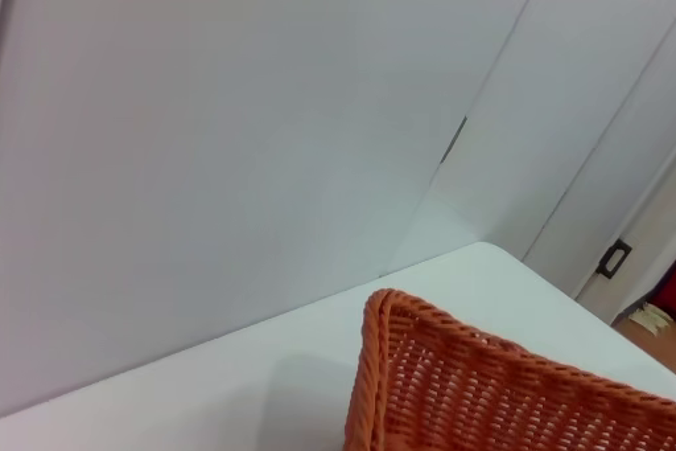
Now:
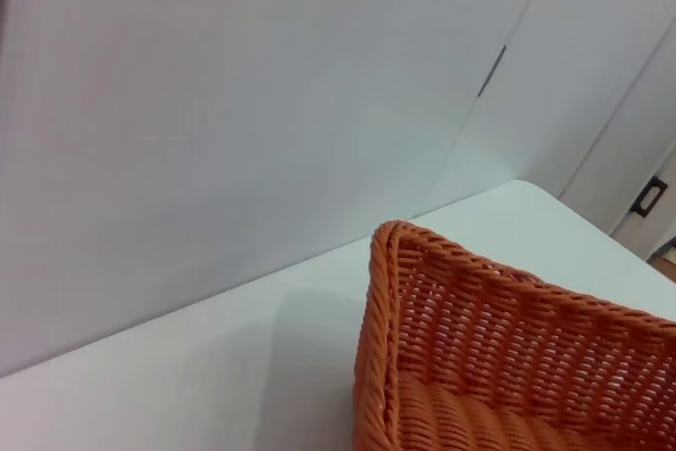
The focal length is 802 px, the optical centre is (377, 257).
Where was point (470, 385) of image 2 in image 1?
[456, 450]
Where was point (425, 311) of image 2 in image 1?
[415, 376]
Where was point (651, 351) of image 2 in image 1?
[632, 422]
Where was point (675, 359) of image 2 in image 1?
[655, 431]
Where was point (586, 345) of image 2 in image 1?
[569, 415]
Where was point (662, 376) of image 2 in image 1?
[642, 447]
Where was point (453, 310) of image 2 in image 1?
[441, 375]
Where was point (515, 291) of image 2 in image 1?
[501, 360]
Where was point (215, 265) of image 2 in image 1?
[208, 325]
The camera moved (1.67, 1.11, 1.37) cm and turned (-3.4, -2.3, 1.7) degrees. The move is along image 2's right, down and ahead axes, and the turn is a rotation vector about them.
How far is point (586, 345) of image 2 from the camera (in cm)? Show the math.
Match in image 1: (569, 415)
Lens distortion: small
Without the rotation = (569, 415) rotated by (3.4, 2.3, -1.7) degrees = (605, 361)
Parallax in x = 605 − 586 = 19 px
Pixels from centre = 605 − 377 = 228 px
Depth = (focal length × move right − pixels from centre × move ahead) / parallax = (802 × 1.67 − 228 × 1.37) / 19 = (1339.34 − 312.36) / 19 = 1026.98 / 19 = 54.1 cm
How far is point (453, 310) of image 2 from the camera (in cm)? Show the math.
Match in image 1: (441, 375)
Lens distortion: small
Without the rotation = (441, 375) rotated by (3.4, 2.3, -1.7) degrees = (476, 325)
Parallax in x = 476 − 453 = 23 px
Pixels from centre = 476 − 377 = 99 px
Depth = (focal length × move right − pixels from centre × move ahead) / parallax = (802 × 1.67 − 99 × 1.37) / 23 = (1339.34 − 135.63) / 23 = 1203.71 / 23 = 52.3 cm
